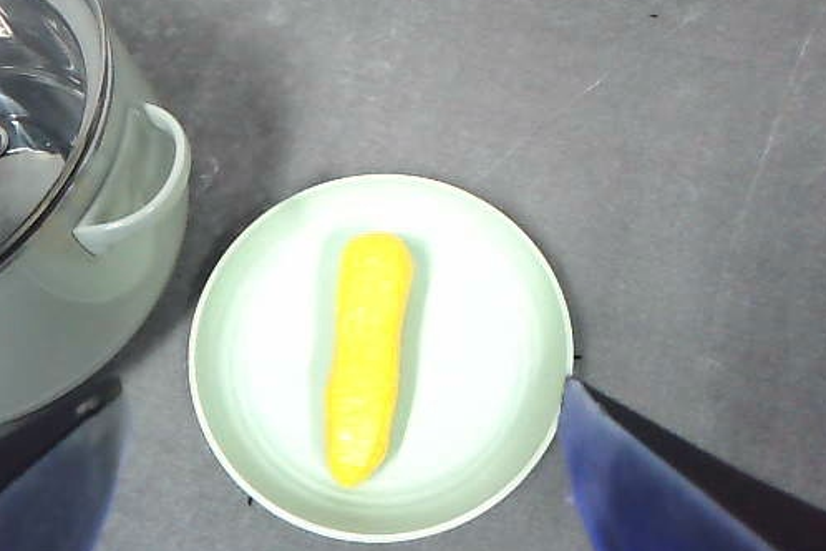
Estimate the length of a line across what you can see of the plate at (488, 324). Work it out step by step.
Real span ≈ 19.7 cm
Edges: (332, 537), (424, 180)
Apparent span = √((424 − 332)² + (537 − 180)²) = 369 px
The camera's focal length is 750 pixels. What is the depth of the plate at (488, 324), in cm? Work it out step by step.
Depth = focal length × real span / apparent span = 750 × 19.7 / 369 = 40.0 cm
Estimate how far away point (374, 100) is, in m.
0.49
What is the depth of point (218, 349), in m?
0.41
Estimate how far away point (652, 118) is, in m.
0.46
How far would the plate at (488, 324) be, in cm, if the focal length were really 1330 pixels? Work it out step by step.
Depth = focal length × real span / apparent span = 1330 × 19.7 / 369 = 71.0 cm
